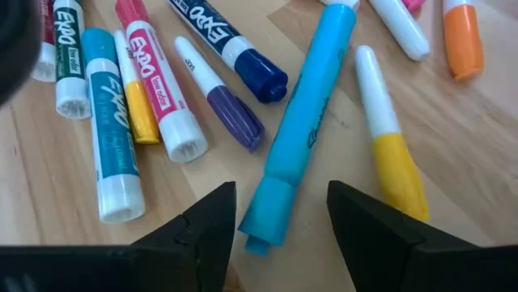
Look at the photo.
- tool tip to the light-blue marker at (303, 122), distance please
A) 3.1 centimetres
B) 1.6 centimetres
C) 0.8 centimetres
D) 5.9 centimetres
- A
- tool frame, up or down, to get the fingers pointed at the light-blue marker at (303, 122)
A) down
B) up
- B
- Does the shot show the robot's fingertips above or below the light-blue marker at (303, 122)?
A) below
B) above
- A
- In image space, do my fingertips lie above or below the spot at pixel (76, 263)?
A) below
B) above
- B
